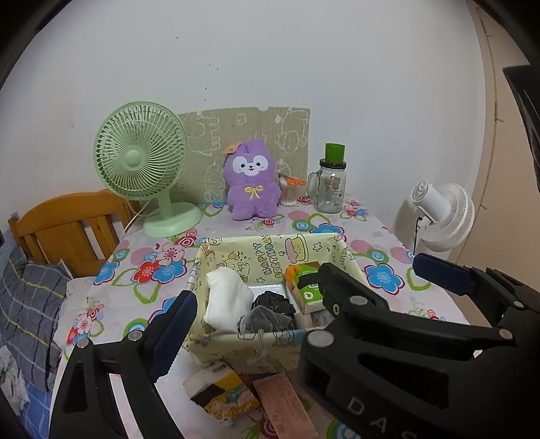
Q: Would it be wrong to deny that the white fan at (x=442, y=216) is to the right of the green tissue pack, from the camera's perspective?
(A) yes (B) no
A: (A) yes
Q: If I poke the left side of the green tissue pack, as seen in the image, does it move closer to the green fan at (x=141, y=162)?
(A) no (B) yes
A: (A) no
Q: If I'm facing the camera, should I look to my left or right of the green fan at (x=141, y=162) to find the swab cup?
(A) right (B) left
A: (B) left
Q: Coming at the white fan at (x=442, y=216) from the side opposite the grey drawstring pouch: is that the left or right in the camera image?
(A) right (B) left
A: (A) right
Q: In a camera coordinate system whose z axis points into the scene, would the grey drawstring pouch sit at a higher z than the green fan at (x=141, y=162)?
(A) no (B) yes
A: (A) no
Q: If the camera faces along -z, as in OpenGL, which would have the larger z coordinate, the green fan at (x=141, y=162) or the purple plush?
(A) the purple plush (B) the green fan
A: (B) the green fan
